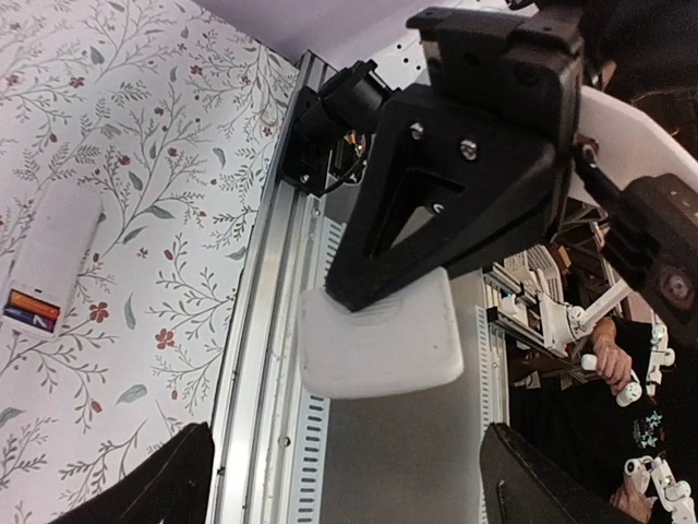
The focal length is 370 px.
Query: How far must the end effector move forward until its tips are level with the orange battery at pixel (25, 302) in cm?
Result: about 11.2 centimeters
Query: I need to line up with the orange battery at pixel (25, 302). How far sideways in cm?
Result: left by 24.5 centimeters
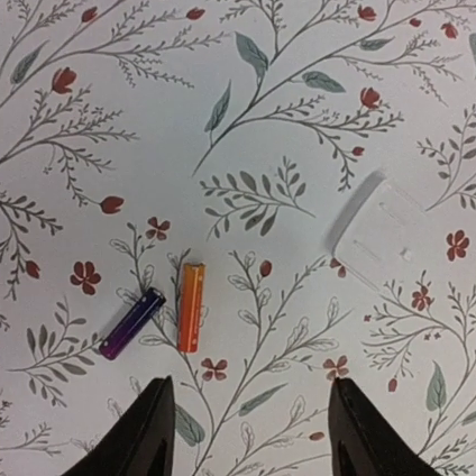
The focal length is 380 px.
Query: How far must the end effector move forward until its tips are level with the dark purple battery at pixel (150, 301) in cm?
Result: about 7.3 centimeters
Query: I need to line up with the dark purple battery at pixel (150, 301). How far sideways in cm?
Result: left by 4.8 centimeters
